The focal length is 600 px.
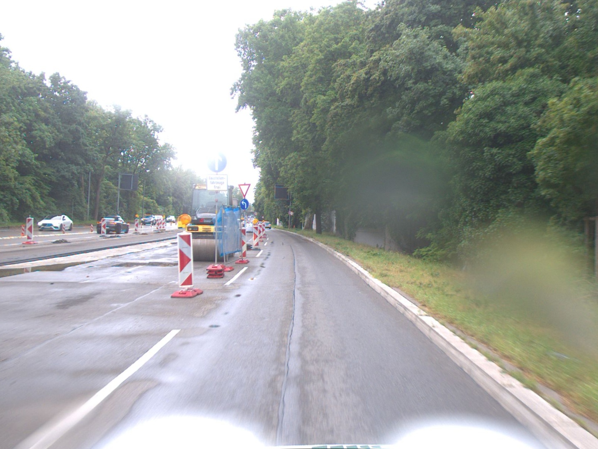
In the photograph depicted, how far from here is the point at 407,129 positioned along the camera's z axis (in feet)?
83.2

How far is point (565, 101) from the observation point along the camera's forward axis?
13.9 metres

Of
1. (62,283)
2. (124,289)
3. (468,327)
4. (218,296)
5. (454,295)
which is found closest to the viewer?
(468,327)

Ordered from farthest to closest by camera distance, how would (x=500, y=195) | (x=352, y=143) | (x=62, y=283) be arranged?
(x=352, y=143)
(x=500, y=195)
(x=62, y=283)

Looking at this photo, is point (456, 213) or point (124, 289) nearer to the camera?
point (124, 289)

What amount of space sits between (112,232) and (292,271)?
2952cm

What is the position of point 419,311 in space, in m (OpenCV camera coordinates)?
(1.89, 1.29, 9.38)

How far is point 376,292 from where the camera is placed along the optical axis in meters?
13.2

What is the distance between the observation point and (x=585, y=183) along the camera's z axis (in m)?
12.3

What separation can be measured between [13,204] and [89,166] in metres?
15.9

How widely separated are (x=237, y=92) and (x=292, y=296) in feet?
193

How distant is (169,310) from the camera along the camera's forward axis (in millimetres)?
10311

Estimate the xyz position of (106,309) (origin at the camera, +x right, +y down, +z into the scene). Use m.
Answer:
(-3.28, 1.39, 10.50)

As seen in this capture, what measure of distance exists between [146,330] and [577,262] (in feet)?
31.0

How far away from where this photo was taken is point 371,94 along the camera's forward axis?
29.9 metres

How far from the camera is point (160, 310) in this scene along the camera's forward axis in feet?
34.2

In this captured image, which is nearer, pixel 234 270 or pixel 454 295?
pixel 454 295

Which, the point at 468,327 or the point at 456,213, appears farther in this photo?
the point at 456,213

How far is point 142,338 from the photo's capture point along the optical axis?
789 centimetres

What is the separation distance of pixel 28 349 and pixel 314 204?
59.2 m

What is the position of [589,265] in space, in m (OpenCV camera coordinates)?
(6.54, 0.88, 13.28)

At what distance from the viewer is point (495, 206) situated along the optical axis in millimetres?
15605

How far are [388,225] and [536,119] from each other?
21.1 m
